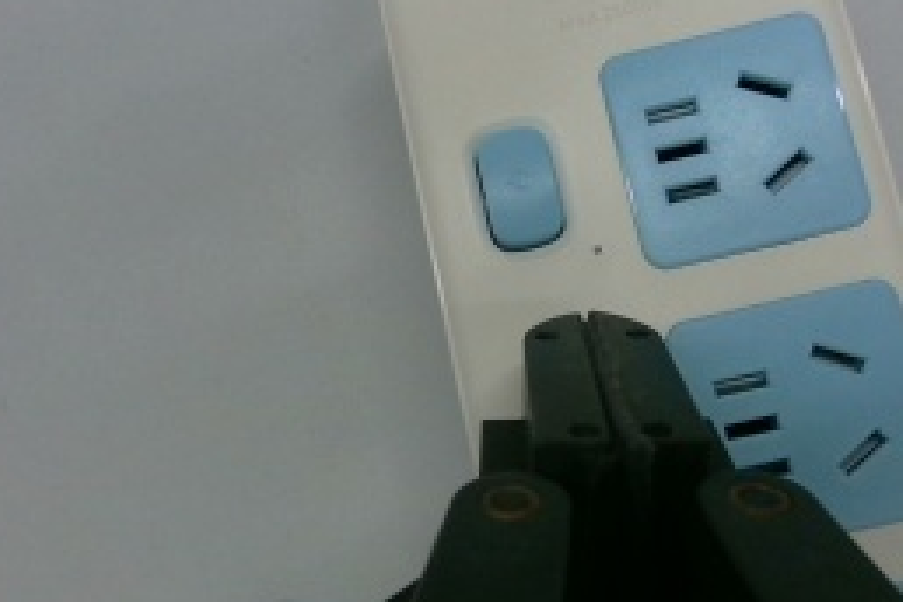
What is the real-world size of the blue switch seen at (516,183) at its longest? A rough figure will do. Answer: 18 mm
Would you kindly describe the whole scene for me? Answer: A white power strip with light blue outlet panels and a matching blue switch lies at an angle on a plain grey surface. A dark gripper reaches in from the bottom of the view, covering part of the strip.
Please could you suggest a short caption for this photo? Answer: Dark gripper over a power strip
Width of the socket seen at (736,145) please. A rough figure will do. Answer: 34 mm
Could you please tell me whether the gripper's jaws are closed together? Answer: Yes, they are closed.
